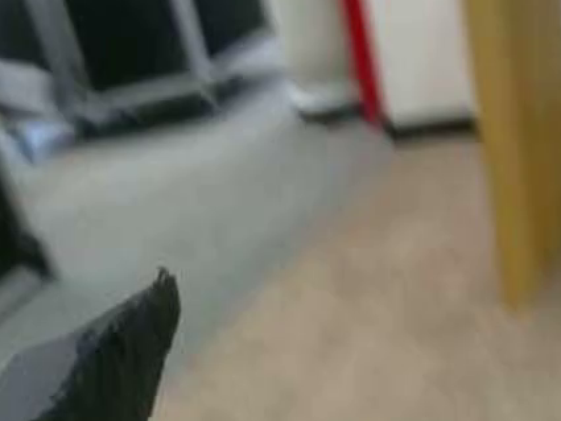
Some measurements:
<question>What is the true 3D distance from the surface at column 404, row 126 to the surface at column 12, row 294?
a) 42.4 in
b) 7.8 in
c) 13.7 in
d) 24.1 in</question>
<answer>a</answer>
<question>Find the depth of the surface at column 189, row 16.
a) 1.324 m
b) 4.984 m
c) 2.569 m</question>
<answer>c</answer>
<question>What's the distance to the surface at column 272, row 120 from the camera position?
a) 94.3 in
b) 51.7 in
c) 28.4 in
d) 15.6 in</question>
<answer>a</answer>
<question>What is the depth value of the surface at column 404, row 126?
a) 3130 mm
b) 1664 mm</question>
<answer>b</answer>
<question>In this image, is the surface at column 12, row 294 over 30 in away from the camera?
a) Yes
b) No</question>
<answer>a</answer>
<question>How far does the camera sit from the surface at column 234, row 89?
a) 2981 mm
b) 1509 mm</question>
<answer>a</answer>
